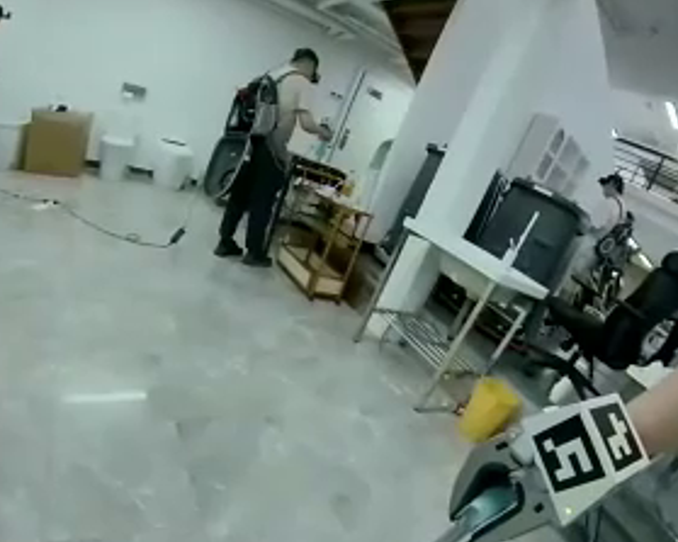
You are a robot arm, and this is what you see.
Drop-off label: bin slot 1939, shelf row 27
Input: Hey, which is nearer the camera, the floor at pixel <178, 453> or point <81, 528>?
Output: point <81, 528>
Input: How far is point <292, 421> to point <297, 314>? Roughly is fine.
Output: 3 feet
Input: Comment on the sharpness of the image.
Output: Fairly blurry and low in detail.
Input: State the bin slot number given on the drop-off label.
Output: The bin slot number is 1939.
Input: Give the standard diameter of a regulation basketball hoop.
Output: 18 inches (about 46 cm).
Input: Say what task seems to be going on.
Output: Someone seems to be working with items at a small cart while the gripper is carried through the room.
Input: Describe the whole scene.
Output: A tilted view shows a bright indoor space with pale walls and a shiny grey floor. A person wearing a backpack and a dark cap stands by a small cart, and another person is further back on the right near a black office chair. A white table with metal legs stands in the middle, and a gripper with black-and-white square markers is at the lower right.
